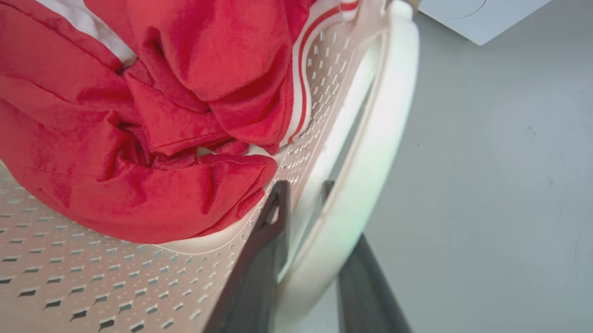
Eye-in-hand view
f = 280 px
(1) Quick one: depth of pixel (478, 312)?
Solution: 306 mm
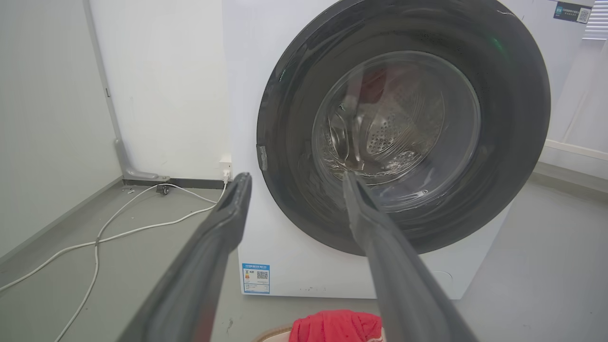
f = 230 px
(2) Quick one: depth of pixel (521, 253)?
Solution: 813 mm
